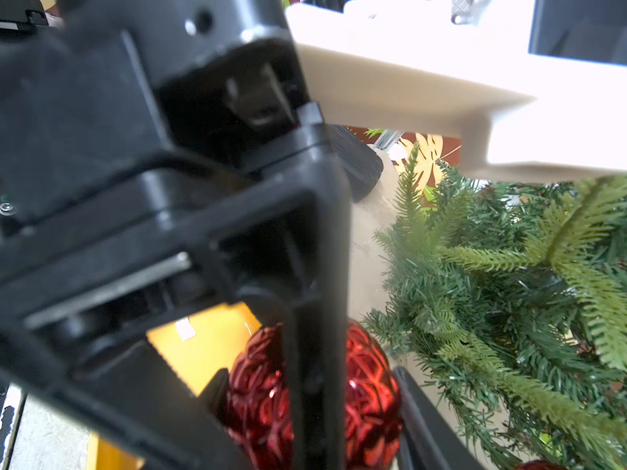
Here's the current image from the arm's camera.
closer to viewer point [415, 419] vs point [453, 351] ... point [415, 419]
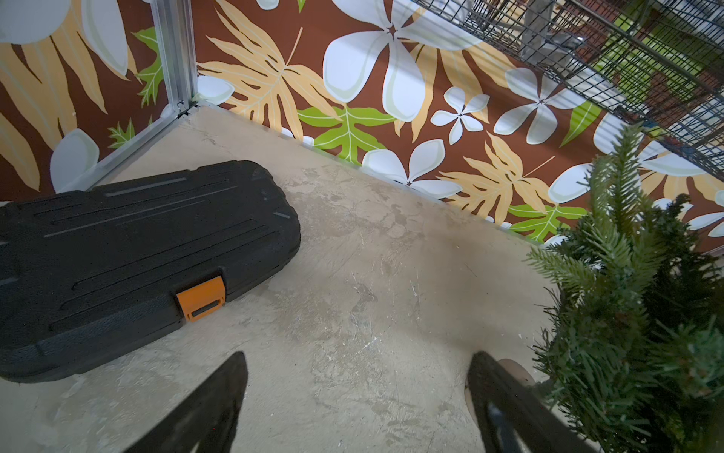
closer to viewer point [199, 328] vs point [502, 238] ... point [199, 328]
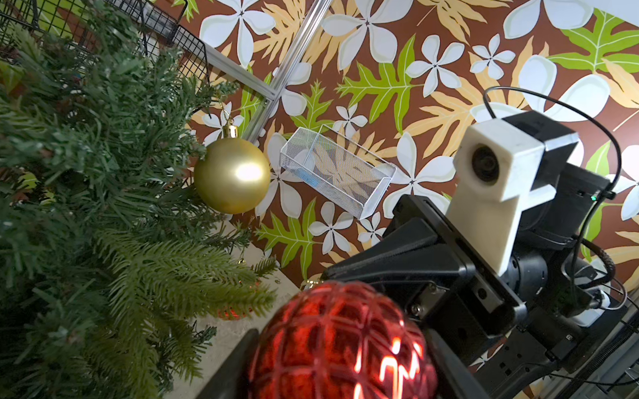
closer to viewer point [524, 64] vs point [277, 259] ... point [524, 64]
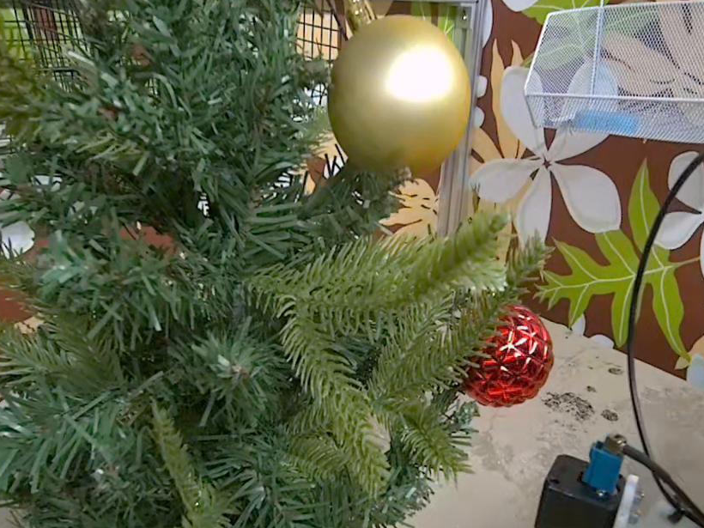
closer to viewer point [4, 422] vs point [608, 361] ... point [4, 422]
